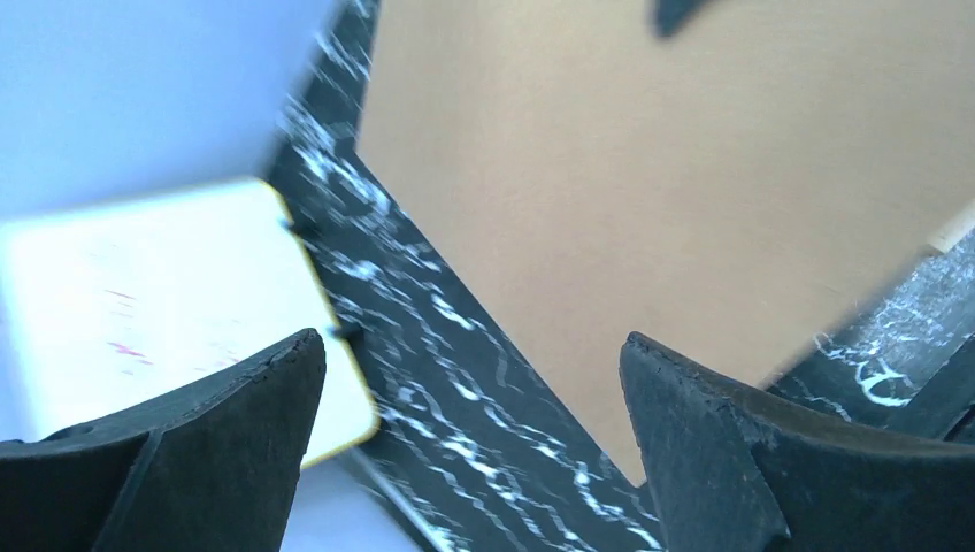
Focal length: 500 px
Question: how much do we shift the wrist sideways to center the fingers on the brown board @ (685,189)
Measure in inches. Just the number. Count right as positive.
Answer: 4.3

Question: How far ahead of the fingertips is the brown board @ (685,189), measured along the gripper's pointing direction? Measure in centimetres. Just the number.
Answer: 11.7

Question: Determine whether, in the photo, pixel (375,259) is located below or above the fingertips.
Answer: above

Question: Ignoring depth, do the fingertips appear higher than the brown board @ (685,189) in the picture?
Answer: no

